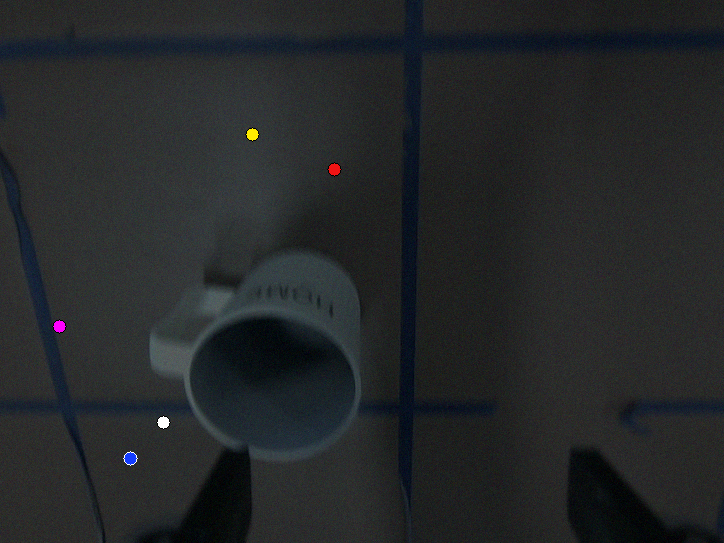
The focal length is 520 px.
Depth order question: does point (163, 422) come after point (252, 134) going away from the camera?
Yep.
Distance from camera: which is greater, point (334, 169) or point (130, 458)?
Point (130, 458).
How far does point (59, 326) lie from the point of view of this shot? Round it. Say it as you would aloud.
Thirty-two centimetres.
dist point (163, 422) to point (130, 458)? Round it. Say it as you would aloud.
Four centimetres.
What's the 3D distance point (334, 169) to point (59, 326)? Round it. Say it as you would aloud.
Twenty centimetres.
